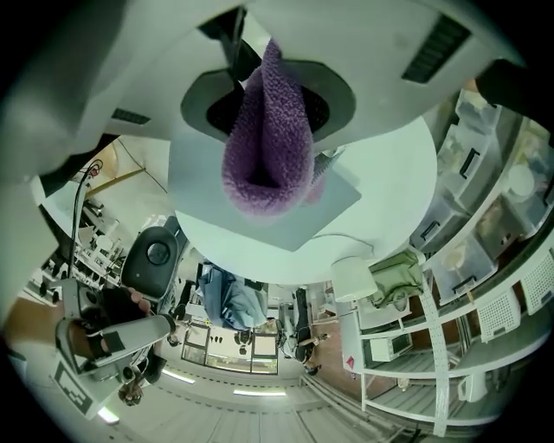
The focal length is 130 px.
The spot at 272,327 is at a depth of 4272 mm.
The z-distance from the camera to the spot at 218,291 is 705 mm.
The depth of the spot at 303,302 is 2299 mm.
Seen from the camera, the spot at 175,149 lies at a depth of 106 mm.
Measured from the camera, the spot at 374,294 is 806 mm away.
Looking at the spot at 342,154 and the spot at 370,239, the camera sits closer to the spot at 342,154.
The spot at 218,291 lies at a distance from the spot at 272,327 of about 5133 mm.
